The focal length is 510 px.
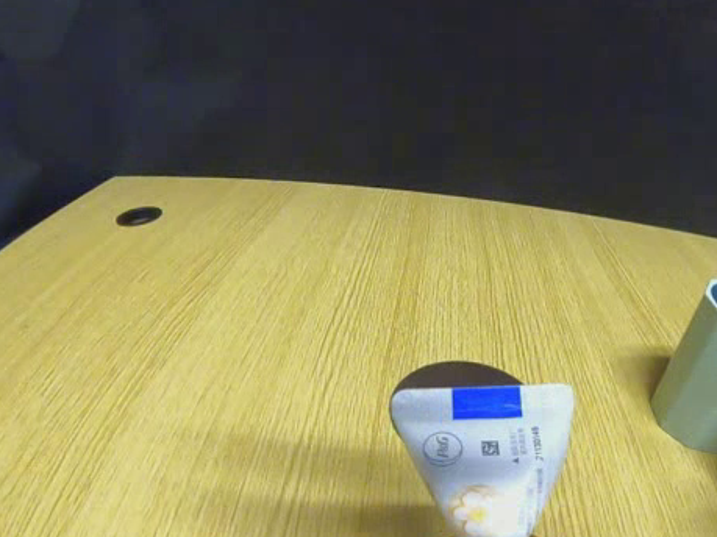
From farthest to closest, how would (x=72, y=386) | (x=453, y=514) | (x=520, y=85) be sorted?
(x=520, y=85)
(x=72, y=386)
(x=453, y=514)

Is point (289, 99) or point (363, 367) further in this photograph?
point (289, 99)

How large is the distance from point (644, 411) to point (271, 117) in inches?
19.97

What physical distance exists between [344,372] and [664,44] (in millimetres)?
497

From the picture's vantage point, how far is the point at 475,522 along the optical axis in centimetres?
10.2

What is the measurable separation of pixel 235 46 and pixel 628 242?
52.8 centimetres

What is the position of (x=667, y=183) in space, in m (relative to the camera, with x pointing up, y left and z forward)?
(0.135, -0.373, 0.530)

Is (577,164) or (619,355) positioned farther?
(577,164)

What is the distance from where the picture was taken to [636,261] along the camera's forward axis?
50.9 centimetres

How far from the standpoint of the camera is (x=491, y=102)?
506 mm

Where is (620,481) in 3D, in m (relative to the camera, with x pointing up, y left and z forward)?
(-0.154, -0.163, 0.259)

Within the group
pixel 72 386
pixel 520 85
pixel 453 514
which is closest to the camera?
pixel 453 514

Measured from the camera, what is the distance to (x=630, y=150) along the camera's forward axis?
0.51 meters

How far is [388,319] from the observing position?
423mm

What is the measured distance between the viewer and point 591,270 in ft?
1.61

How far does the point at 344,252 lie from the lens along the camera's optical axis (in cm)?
51.0

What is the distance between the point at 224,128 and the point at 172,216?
0.13m

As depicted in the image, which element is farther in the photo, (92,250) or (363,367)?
(92,250)

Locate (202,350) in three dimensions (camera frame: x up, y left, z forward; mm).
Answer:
(-69, 127, 382)

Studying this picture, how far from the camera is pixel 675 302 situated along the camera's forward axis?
0.44 metres

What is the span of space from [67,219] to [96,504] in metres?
0.49

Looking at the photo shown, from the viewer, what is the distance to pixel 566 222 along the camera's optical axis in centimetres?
57.9
